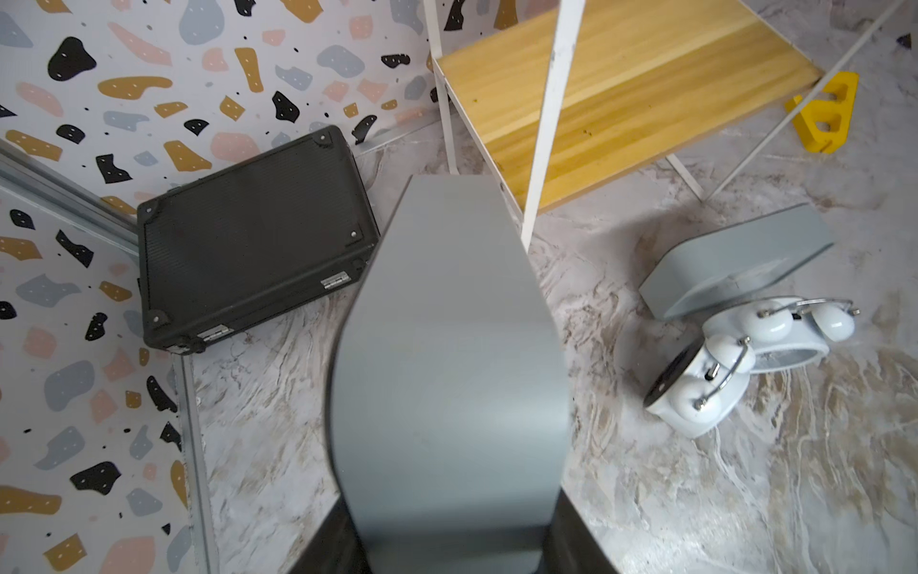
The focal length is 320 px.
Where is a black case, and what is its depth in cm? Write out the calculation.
Position in the image: (249, 238)
Endpoints: (140, 290), (367, 196)
Span in the image = √((367 − 140)² + (290 − 196)²) = 246 px
True span ≈ 29.6 cm
Depth = focal length × true span / span in the image = 320 × 29.6 / 246 = 38.5 cm
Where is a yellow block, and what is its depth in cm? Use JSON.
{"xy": [825, 114], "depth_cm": 43.6}
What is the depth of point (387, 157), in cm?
50.8
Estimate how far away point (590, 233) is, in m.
0.430
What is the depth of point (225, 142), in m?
0.435
